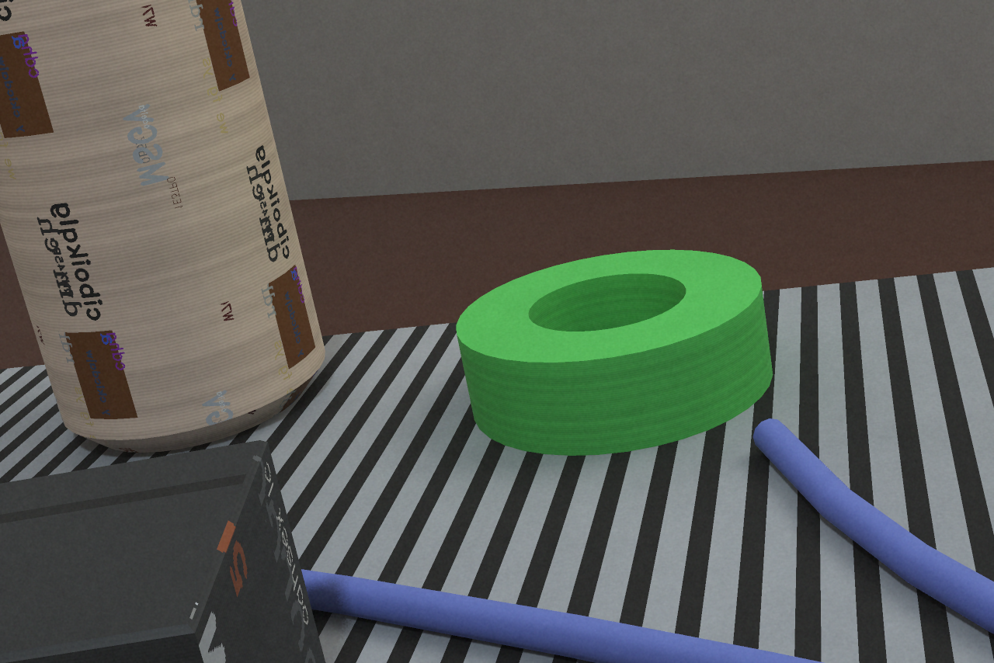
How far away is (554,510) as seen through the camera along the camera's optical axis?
0.807 ft

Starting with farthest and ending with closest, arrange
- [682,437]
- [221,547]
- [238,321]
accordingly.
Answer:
[238,321] → [682,437] → [221,547]

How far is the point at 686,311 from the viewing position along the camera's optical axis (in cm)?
27.1

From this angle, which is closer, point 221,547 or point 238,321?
point 221,547

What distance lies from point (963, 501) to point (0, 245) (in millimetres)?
3970

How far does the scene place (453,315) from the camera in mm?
2649

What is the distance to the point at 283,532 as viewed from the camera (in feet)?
0.64

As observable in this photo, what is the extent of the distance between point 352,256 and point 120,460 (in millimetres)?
2867

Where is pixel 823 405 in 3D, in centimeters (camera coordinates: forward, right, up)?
(26.5, 6.1, -1.4)

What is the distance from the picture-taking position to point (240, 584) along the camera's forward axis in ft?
0.56

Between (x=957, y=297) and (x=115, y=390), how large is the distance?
7.05 inches

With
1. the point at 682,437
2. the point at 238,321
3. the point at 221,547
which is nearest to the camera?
the point at 221,547

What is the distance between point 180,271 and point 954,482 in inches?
6.04

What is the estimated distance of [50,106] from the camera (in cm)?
27.3

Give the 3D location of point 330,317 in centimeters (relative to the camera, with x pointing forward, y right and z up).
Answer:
(277.6, -32.6, 2.8)

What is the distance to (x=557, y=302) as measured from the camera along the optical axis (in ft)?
0.98

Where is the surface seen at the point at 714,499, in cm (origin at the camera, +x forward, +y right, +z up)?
(23.9, 3.7, -2.8)

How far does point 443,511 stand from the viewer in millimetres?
253

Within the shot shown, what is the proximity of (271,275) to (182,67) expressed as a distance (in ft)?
0.16

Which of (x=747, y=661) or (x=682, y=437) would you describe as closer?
(x=747, y=661)

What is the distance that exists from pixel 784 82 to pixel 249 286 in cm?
291.0

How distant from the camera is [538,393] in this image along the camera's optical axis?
26.3 cm
